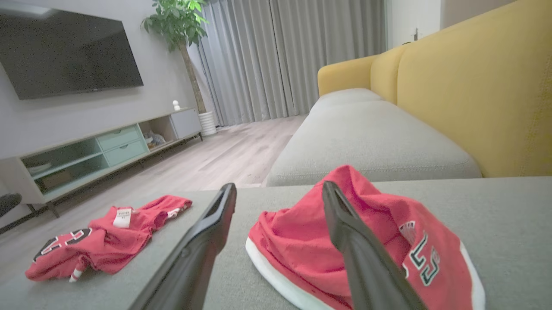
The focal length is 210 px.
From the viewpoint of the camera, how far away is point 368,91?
6.546 ft

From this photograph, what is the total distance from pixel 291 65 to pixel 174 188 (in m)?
2.719

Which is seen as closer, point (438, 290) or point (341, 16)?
point (438, 290)

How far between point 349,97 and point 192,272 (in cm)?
187.8

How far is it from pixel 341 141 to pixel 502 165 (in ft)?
1.260

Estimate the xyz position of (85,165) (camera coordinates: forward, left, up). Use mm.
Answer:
(1912, 1757, 66)

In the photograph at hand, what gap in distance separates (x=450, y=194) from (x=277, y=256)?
29.5 centimetres

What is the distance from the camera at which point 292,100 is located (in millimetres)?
3568

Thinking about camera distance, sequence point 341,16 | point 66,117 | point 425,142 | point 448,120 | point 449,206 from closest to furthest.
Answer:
point 449,206 < point 425,142 < point 448,120 < point 66,117 < point 341,16

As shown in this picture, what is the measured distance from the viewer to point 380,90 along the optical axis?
1.790 meters

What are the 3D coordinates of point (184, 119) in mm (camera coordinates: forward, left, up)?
(2755, 1192, 690)

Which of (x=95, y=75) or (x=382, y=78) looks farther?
(x=95, y=75)

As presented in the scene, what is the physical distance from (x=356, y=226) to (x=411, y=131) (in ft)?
2.443

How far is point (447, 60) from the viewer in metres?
0.680

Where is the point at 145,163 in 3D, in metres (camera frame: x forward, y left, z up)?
(2.543, 1.570, 0.111)

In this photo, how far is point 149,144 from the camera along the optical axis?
2457 mm

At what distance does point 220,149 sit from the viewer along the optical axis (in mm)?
2441

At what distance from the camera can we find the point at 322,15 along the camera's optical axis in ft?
9.807

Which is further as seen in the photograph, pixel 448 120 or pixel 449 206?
pixel 448 120

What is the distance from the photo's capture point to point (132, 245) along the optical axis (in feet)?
1.097

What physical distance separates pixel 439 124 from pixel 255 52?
3.320m

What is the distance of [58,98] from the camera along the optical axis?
1.791 m

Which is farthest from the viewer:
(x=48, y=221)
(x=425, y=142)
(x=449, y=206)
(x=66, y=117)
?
(x=66, y=117)
